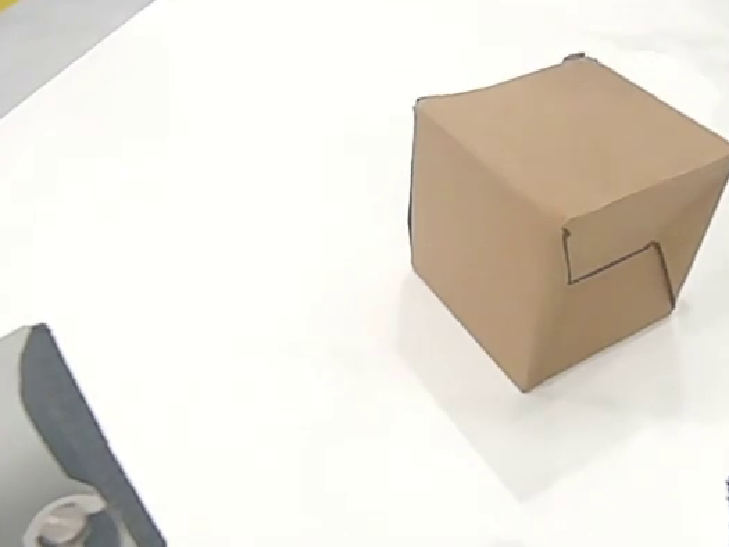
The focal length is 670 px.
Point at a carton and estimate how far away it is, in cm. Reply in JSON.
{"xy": [561, 222], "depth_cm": 20.0}
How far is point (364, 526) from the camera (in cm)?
21.4
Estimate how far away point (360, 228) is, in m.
0.313
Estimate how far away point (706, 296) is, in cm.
28.9
